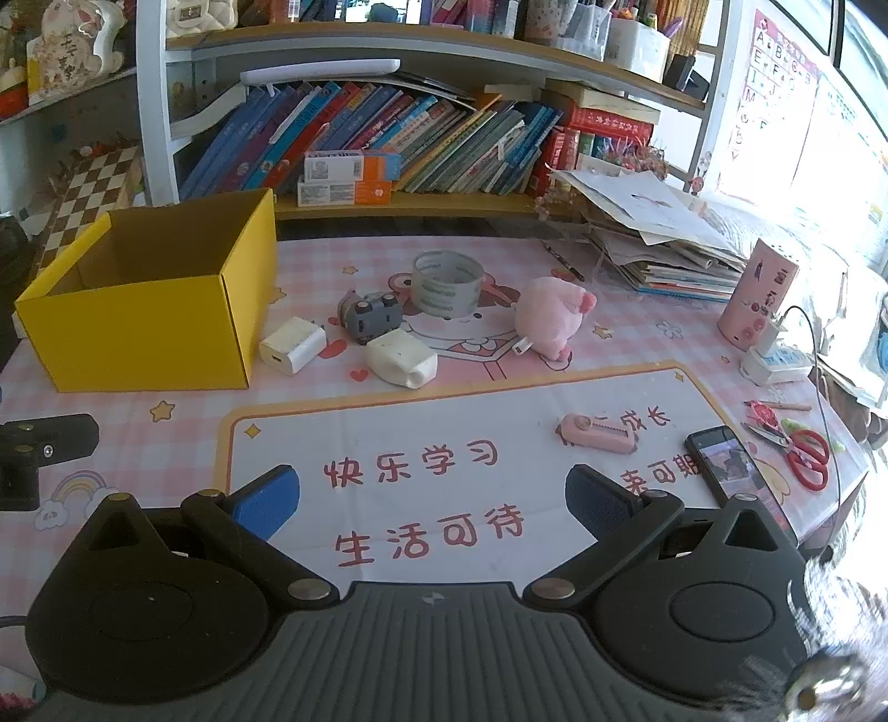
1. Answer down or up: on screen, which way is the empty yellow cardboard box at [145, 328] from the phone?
Up
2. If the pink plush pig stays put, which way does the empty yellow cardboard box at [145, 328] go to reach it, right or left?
Right
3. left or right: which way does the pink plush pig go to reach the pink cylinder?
Right
